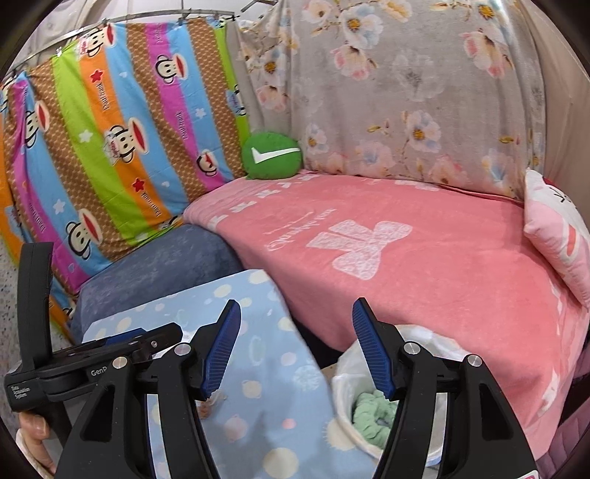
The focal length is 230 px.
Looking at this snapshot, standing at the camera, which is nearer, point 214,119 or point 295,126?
point 214,119

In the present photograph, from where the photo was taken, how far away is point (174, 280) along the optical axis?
751 millimetres

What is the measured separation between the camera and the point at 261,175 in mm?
1272

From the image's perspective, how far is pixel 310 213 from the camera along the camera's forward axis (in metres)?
0.802

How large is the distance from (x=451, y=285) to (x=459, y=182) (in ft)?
1.919

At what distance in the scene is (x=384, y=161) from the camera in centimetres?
94.7

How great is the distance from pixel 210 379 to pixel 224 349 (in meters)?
0.021

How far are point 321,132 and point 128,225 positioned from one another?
1065mm

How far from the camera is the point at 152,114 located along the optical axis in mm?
758

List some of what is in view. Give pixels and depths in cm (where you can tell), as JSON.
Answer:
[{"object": "mint green fuzzy ring", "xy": [372, 409]}, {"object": "small pinkish scrap", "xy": [208, 404]}, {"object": "pink bed", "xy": [461, 265], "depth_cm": 43.2}, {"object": "bin", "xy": [345, 402], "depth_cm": 28.8}]

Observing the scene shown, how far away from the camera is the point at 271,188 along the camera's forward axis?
1104 millimetres

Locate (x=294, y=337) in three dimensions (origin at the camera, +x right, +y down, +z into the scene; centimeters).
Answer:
(-0.5, 17.8, 42.8)

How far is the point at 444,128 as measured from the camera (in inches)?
25.35

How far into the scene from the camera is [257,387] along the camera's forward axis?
1.119 ft

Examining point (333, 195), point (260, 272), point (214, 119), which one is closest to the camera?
point (260, 272)

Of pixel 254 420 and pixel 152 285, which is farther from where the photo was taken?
pixel 152 285

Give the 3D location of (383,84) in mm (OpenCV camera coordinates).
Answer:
(351, -662, 701)

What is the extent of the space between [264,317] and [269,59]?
1226mm
